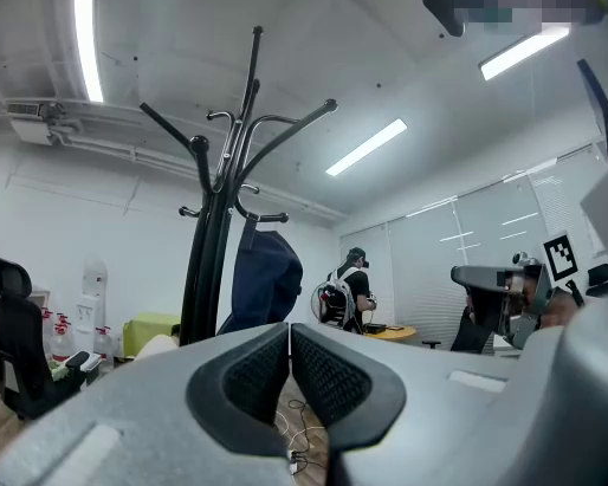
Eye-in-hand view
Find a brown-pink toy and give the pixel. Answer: no brown-pink toy visible
Locate a coat rack with one point. Answer: column 207, row 256
Give me the range from the camera to the point at column 357, row 190. I need it in m. No need to be exact. Answer: 3.8 metres
